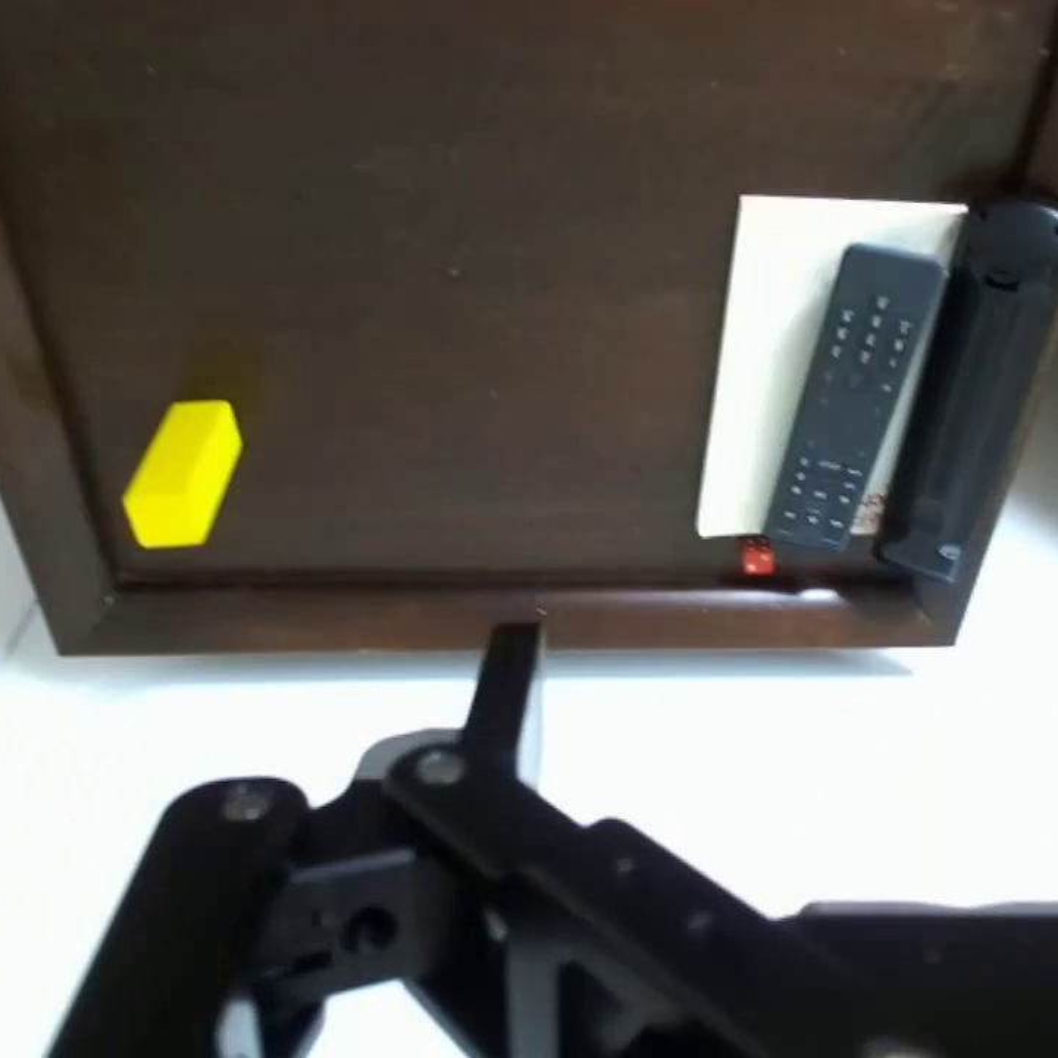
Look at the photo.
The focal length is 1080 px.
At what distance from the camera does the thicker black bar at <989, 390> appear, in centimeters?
50.7 centimeters.

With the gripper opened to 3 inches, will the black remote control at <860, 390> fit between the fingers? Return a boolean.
True

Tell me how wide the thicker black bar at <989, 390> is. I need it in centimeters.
5.2 centimeters.

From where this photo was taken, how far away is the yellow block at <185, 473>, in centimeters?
49.9 centimeters.

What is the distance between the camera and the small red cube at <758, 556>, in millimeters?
592 millimeters.

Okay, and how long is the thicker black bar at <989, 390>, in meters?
0.198 meters.

